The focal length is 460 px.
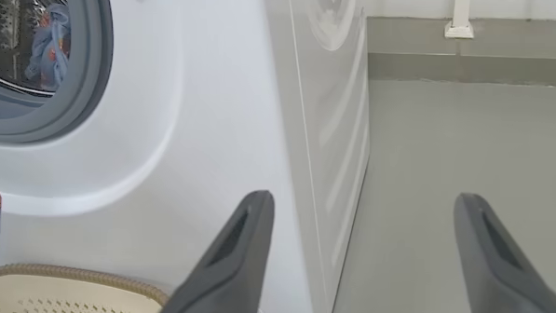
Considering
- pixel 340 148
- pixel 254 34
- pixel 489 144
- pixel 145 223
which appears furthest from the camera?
pixel 489 144

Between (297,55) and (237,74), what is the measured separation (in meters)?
0.056

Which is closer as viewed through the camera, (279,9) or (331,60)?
(279,9)

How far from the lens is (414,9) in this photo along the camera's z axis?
1105mm

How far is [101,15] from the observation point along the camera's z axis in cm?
35.5

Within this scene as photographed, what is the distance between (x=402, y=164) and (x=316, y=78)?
42.6 centimetres

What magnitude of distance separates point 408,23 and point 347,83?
0.659 m

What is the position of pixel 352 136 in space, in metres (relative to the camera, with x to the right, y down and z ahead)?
(0.104, -0.027, 0.623)

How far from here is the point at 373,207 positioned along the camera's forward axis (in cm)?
71.7

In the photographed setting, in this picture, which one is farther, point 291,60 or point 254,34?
point 291,60

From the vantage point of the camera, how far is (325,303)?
53.0cm

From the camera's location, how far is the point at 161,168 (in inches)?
15.99

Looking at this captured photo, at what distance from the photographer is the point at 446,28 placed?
1.020 meters

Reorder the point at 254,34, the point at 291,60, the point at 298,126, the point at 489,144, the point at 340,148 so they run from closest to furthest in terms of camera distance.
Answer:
the point at 254,34 < the point at 291,60 < the point at 298,126 < the point at 340,148 < the point at 489,144

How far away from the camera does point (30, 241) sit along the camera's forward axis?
1.750ft

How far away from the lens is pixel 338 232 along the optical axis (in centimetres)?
58.0

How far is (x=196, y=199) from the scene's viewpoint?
0.418 metres

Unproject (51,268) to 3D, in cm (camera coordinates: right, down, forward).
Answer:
(-24.5, 12.3, 54.7)

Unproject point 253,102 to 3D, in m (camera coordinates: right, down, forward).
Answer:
(-0.016, -0.039, 0.338)

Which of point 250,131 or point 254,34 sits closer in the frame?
point 254,34

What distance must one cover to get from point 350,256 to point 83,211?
0.348 meters

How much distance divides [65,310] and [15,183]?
0.163 meters

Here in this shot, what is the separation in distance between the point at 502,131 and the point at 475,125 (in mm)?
53
